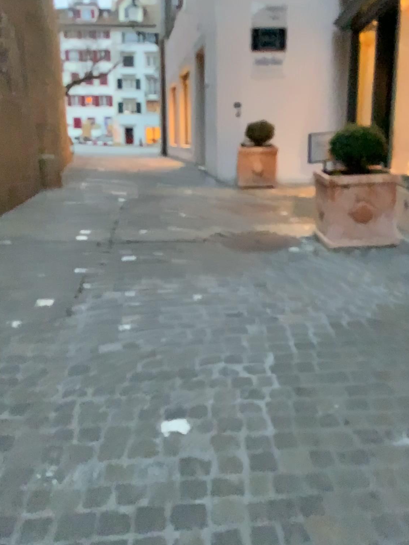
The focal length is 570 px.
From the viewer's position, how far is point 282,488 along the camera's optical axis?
1.81 meters

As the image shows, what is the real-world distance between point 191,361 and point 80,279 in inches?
57.2

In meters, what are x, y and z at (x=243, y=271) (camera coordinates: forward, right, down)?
(3.93, 0.27, -0.01)

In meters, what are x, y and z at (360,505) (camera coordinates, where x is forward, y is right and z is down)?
(1.74, 0.47, 0.70)

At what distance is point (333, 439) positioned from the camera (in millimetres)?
2051

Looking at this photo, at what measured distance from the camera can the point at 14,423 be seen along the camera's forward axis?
7.23 feet

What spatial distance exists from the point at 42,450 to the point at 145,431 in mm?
367

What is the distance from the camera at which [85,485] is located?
72.9 inches

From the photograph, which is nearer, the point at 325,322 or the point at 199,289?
the point at 325,322

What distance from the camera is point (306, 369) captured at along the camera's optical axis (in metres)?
2.55

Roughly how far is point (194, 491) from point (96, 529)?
1.03 ft

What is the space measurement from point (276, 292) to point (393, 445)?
1.57 metres

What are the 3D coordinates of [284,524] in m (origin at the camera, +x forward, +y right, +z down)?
(1.66, 0.23, 0.72)

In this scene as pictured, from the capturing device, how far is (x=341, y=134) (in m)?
4.51

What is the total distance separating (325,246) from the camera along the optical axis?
446 cm

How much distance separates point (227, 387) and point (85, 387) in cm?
60

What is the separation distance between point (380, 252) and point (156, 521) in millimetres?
3076

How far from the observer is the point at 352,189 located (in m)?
4.29

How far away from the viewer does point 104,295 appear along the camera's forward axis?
3.53 metres
